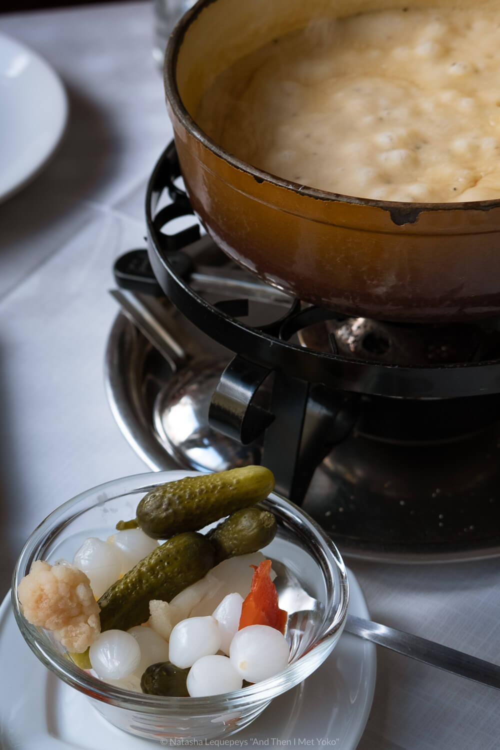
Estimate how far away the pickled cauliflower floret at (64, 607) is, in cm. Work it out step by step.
Endpoints: (22, 578), (99, 634)
Real size ≈ 3.0 cm
Size in pixels = √((99 − 22)² + (634 − 578)²) = 95 px
Focal length ≈ 1670 px
Distance = focal length × real size ÷ size in pixels = 1670 × 3.0 ÷ 95 = 52.7 cm
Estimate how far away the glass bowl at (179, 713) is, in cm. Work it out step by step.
Endpoints: (12, 602), (349, 602)
Real size ≈ 11.3 cm
Size in pixels = 349 − 12 = 337 px
Distance = focal length × real size ÷ size in pixels = 1670 × 11.3 ÷ 337 = 56.0 cm
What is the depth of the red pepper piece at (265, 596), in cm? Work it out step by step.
Endpoints: (268, 559), (258, 625)
Real size ≈ 2.2 cm
Size in pixels = √((268 − 258)² + (625 − 559)²) = 67 px
Distance = focal length × real size ÷ size in pixels = 1670 × 2.2 ÷ 67 = 54.8 cm
